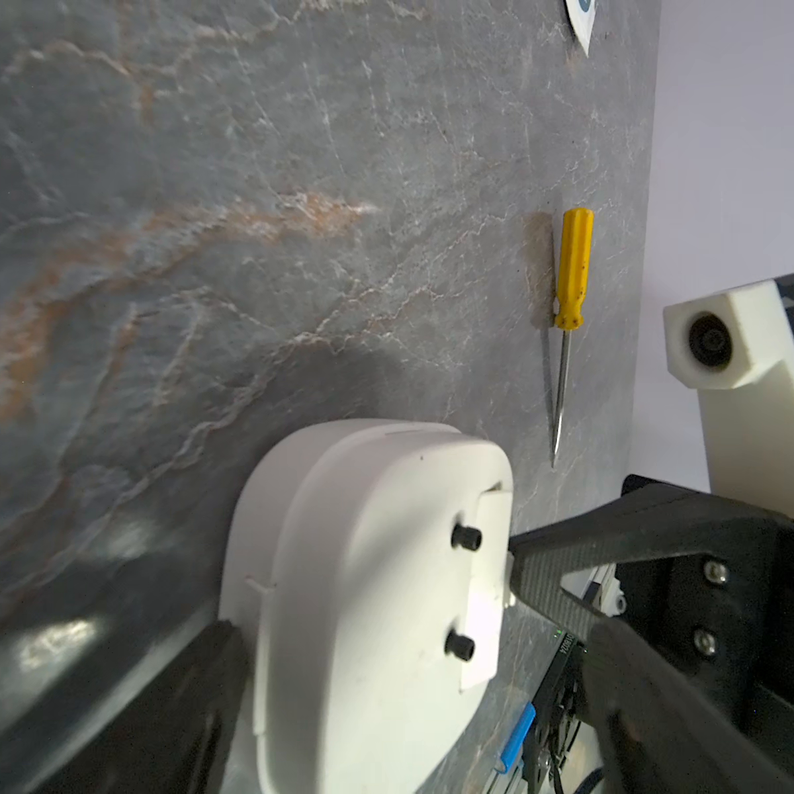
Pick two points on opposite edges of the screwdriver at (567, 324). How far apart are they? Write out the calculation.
Physical size ~ 16.1 cm
Edges: (554, 467), (579, 207)
Size in the image = sqrt((579 - 554)**2 + (467 - 207)**2) = 261 px
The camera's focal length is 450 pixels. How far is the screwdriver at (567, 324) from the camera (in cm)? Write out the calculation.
Distance = focal length * physical size / size in the image = 450 * 16.1 / 261 = 27.8 cm
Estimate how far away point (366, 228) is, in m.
0.139
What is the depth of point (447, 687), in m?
0.128
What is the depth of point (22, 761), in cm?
8.0
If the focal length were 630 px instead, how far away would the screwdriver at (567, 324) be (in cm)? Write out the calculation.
Distance = focal length * physical size / size in the image = 630 * 16.1 / 261 = 38.9 cm
